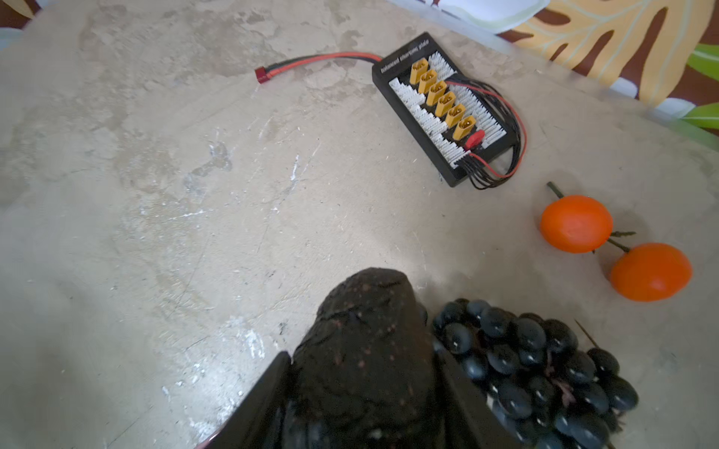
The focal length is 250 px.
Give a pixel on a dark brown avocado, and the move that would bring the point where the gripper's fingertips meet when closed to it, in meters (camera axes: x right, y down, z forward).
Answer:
[369, 330], offset (0.003, -0.019, -0.013)

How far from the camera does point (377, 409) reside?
69mm

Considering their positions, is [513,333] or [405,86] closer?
[513,333]

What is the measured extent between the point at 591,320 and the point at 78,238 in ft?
1.576

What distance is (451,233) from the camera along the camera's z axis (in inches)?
8.93

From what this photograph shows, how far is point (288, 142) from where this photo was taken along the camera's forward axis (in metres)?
0.260

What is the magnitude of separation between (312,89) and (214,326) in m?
0.238

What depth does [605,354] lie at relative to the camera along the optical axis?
0.170m

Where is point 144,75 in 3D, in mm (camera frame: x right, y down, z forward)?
(-250, -163, 295)

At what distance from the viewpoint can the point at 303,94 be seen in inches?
10.67

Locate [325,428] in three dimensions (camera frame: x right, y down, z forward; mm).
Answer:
(-9, 52, 69)

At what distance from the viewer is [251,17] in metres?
0.300

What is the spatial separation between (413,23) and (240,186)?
9.87 inches

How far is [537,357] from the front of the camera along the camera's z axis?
158 millimetres

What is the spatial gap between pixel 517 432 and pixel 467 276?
100mm

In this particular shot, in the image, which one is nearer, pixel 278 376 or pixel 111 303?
pixel 278 376

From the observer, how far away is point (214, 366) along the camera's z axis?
219 mm

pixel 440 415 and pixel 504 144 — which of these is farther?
pixel 504 144
